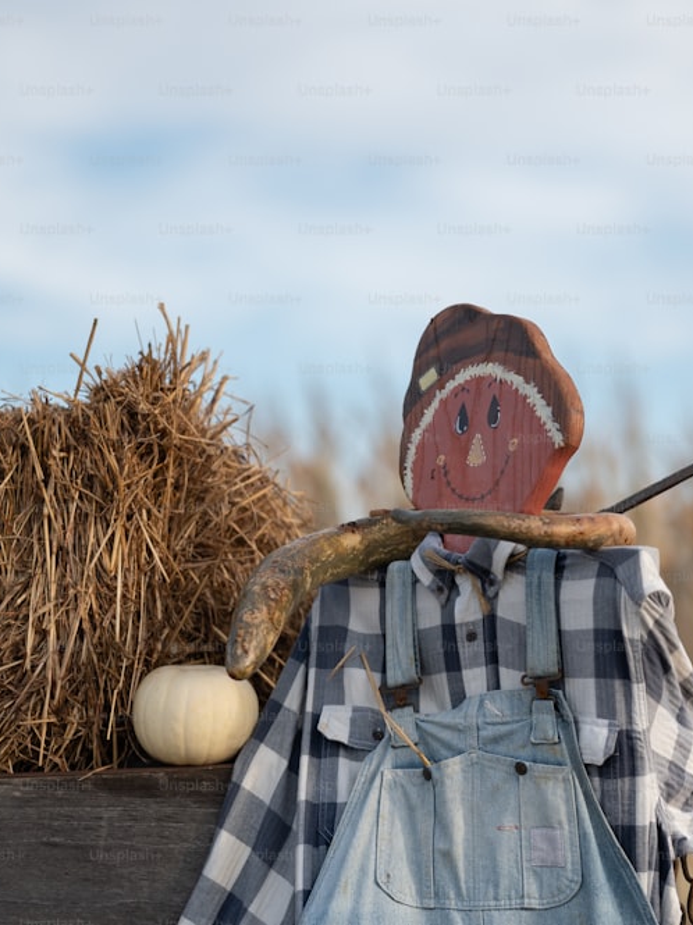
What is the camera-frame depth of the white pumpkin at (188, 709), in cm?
219.3
